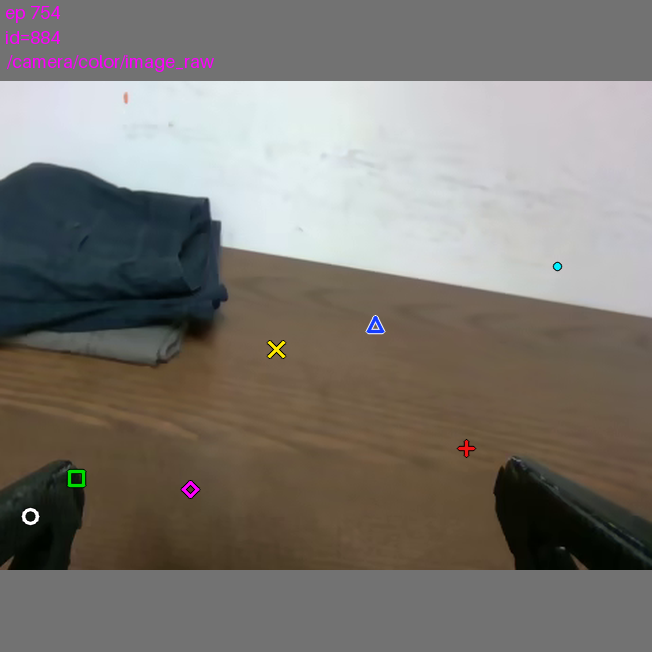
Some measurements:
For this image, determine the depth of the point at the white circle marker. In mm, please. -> 72 mm
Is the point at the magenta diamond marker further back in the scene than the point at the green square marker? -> Yes
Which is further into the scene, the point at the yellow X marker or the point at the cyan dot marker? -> The point at the cyan dot marker
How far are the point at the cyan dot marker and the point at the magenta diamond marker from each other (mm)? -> 581 mm
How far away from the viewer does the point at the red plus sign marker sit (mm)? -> 365 mm
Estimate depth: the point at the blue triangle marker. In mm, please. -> 506 mm
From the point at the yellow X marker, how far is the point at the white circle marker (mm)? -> 351 mm
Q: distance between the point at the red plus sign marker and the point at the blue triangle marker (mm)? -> 182 mm
